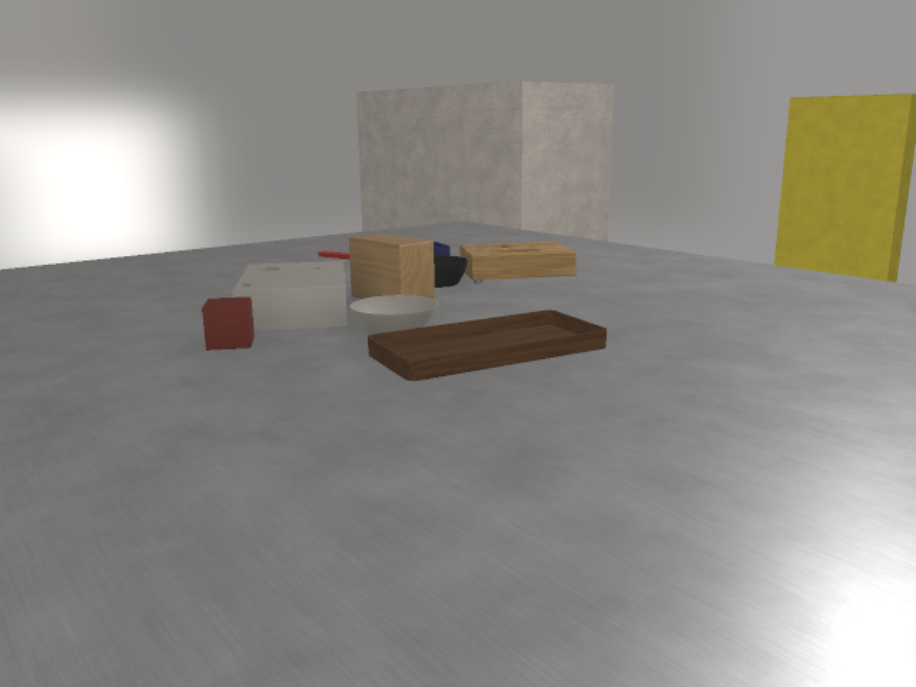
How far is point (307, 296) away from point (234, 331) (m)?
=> 0.090 m
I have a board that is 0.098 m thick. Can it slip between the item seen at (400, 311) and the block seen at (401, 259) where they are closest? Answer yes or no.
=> no
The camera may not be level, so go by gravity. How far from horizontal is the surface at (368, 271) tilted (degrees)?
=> 90 degrees
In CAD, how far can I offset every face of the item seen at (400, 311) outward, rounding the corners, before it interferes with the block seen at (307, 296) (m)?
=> 0.016 m
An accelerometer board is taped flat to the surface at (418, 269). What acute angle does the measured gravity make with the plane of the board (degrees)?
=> 0 degrees
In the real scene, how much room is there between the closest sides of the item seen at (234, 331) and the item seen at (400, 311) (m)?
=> 0.090 m
